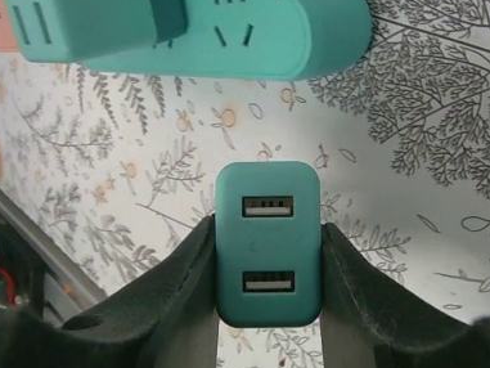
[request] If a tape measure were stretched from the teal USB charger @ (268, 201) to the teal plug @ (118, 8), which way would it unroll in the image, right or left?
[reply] Left
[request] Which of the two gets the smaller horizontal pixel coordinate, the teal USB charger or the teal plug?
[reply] The teal plug
